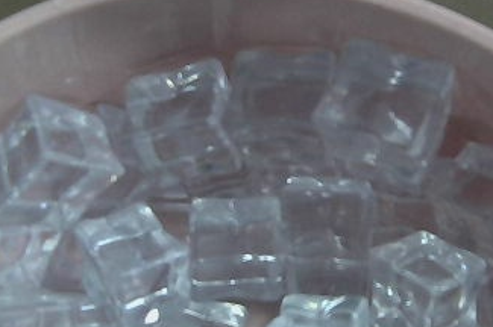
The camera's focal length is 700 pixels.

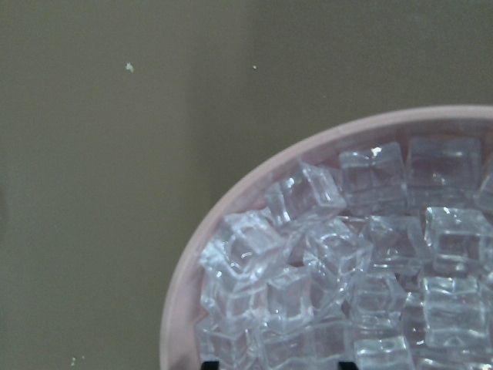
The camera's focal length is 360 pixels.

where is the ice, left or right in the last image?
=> right
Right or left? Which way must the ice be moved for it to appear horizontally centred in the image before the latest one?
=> left
